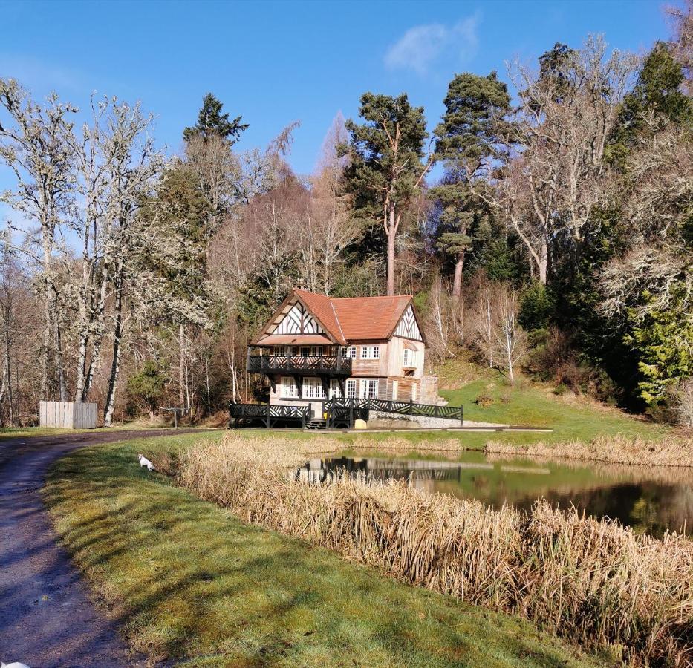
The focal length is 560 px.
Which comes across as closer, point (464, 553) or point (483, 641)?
point (483, 641)

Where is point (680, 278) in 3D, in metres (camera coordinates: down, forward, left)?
(-2.97, 29.97, -17.92)

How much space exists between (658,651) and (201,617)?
205 inches

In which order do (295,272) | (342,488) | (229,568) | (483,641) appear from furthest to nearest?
(295,272) > (342,488) > (229,568) > (483,641)

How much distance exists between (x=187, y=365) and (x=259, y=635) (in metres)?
38.3

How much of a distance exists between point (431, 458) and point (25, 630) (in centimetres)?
2128

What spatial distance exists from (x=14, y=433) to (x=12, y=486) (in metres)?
11.7

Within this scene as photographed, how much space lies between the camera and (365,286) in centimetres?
4988

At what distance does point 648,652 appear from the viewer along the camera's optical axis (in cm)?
638

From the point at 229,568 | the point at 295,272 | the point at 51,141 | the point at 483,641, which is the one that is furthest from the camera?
the point at 295,272

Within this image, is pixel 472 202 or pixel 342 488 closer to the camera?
pixel 342 488

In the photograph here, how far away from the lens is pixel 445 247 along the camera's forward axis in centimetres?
4825

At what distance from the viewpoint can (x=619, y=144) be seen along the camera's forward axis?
3981 cm

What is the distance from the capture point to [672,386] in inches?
1183

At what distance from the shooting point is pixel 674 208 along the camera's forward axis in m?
31.3

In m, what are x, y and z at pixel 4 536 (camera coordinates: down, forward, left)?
(3.06, 8.44, 5.18)

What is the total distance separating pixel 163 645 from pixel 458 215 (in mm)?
46740

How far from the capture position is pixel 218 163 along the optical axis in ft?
171

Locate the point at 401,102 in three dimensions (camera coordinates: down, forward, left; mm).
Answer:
(-18581, 44656, -4400)

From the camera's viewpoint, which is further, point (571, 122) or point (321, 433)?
point (571, 122)

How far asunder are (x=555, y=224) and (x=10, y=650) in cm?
4709

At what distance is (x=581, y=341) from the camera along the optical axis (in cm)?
3828

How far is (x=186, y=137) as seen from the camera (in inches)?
2272
